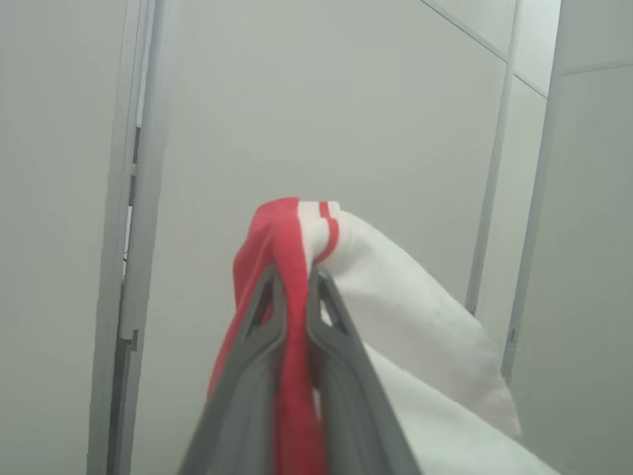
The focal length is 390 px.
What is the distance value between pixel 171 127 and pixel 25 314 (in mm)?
329

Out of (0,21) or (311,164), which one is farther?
(311,164)

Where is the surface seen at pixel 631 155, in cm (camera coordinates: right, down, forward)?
(76.7, -20.1, 96.3)

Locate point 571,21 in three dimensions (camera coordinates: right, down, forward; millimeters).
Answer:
(677, -577, 1052)

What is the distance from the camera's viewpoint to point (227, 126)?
0.65 metres

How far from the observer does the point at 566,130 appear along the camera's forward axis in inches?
42.28

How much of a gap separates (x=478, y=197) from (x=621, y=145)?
1.154ft

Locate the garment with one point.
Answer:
(302, 233)

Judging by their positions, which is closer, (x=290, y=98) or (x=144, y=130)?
(x=144, y=130)

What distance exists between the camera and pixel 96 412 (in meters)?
0.56

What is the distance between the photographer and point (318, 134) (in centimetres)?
77.6

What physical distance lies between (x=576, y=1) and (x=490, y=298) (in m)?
0.85

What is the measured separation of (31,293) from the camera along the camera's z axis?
1.609 feet

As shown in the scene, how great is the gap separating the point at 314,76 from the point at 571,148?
756mm

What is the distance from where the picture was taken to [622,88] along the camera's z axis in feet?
3.22

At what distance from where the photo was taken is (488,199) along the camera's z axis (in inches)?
45.04

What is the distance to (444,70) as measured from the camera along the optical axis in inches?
40.04
